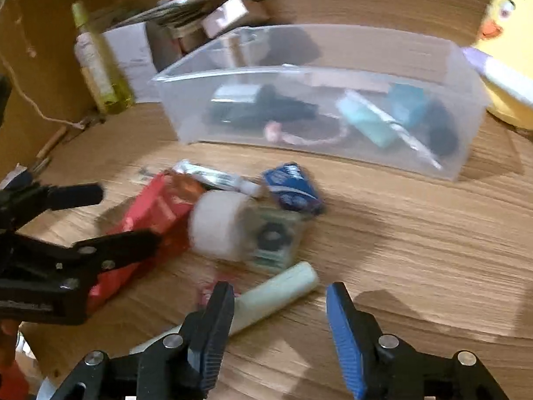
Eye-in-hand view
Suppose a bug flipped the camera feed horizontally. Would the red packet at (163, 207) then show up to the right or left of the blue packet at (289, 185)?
right
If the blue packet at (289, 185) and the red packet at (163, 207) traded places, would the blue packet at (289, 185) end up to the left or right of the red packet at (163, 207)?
left
